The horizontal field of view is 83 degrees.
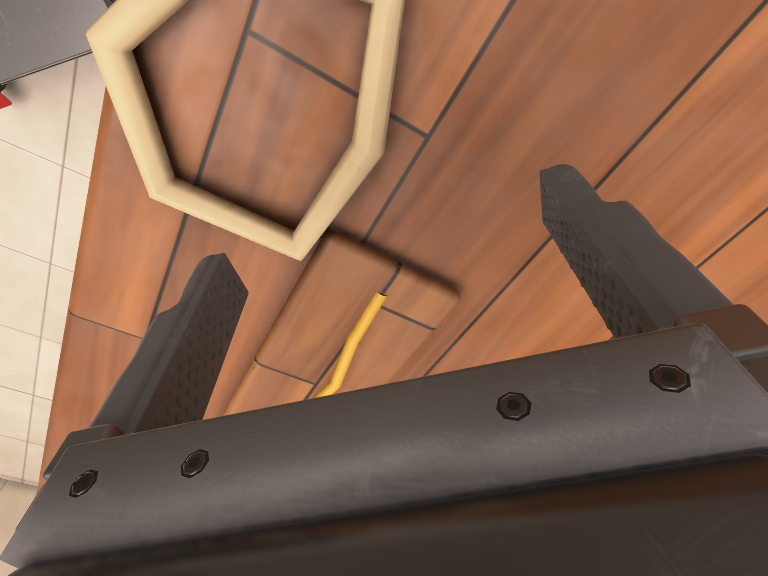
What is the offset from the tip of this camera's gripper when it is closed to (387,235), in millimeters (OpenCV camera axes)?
(3, -11, 86)

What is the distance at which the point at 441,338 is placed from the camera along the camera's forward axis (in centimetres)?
28.7

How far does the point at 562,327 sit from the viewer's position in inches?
11.11

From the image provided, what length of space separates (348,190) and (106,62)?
10.7 centimetres

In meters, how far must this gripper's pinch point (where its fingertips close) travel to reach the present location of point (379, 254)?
0.09

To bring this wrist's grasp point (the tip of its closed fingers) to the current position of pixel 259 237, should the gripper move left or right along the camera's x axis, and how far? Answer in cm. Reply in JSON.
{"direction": "left", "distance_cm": 6.1}

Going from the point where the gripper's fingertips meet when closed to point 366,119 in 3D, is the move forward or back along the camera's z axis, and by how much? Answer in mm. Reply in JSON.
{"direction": "forward", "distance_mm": 33}

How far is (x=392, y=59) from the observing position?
0.568 feet

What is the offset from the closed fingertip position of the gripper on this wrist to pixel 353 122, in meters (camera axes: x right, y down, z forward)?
(-0.013, -0.059, 0.049)

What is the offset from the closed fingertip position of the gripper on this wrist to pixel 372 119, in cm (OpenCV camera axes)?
(-0.4, -5.4, 3.2)

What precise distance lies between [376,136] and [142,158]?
10.6cm

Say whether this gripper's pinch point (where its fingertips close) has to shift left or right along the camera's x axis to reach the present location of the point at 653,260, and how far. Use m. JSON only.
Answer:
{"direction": "right", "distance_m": 0.059}

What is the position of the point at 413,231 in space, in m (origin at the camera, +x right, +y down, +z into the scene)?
(0.016, -0.031, 0.238)

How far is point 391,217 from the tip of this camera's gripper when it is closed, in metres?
0.08

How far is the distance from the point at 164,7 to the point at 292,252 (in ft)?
0.36

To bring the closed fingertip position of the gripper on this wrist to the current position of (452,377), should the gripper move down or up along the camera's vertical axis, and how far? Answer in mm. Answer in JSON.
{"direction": "down", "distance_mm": 32}

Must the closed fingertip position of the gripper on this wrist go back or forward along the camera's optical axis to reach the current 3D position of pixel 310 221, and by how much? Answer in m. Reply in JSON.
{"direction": "forward", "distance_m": 0.060}

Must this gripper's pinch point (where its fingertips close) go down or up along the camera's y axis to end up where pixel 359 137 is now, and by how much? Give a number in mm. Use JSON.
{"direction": "up", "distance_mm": 49}

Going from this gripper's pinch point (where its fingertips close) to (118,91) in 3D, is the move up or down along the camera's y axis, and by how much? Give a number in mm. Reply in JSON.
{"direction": "up", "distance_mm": 62}

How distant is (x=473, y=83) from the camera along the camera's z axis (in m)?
0.19
